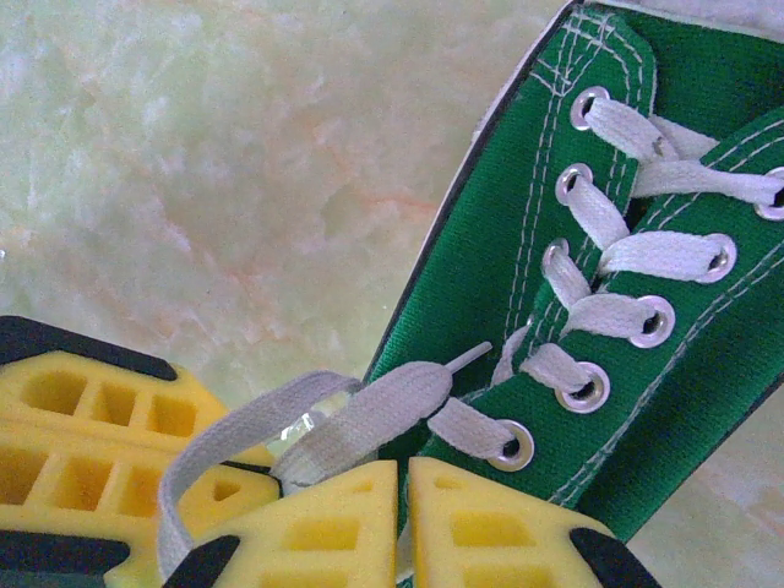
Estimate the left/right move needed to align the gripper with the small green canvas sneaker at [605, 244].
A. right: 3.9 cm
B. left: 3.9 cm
A
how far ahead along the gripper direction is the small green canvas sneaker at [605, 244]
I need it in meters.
0.018 m.
